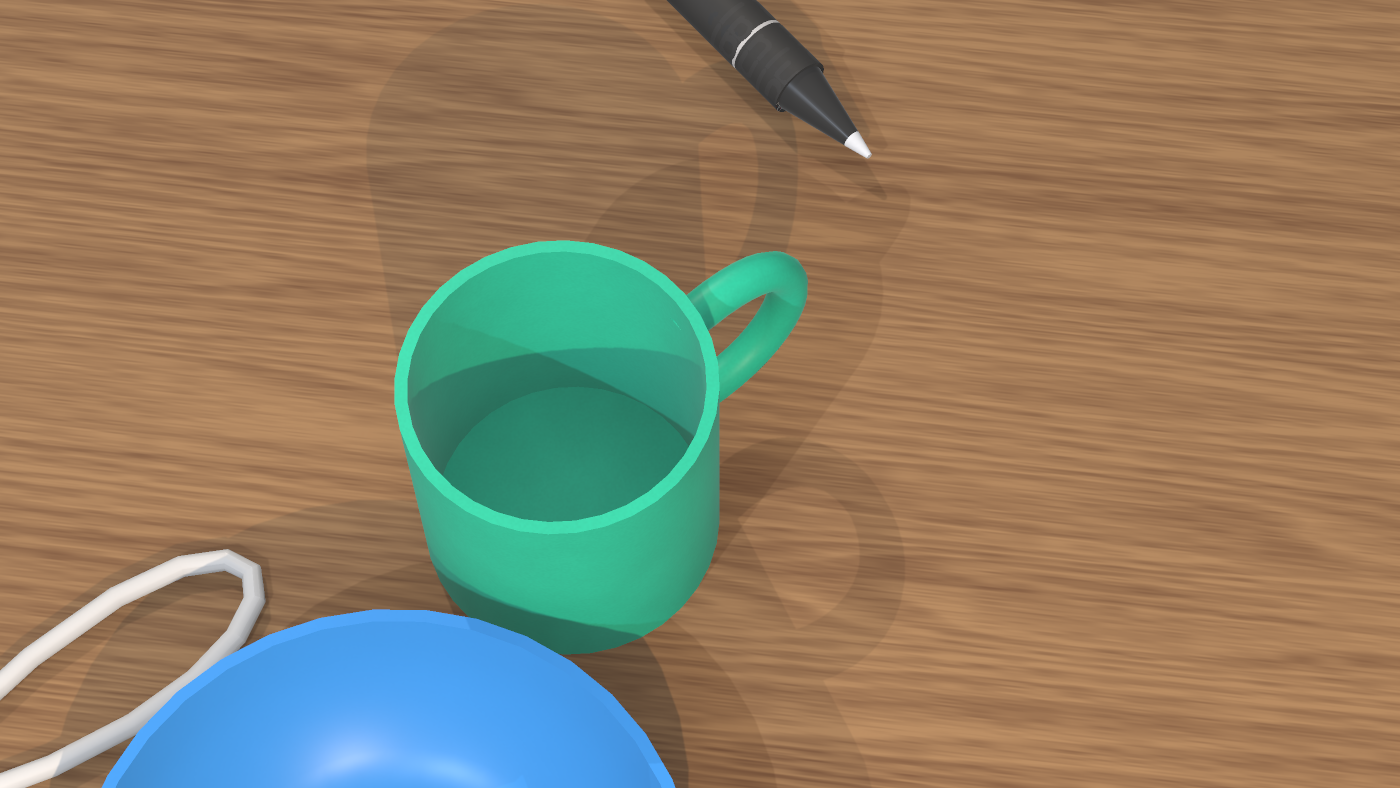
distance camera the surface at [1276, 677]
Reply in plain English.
Maybe 720 mm.
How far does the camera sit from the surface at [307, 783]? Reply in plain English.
About 702 mm.
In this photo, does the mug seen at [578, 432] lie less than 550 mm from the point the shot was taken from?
no
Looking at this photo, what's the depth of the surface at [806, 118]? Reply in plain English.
Roughly 779 mm.
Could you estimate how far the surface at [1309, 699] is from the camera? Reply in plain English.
Close to 718 mm.
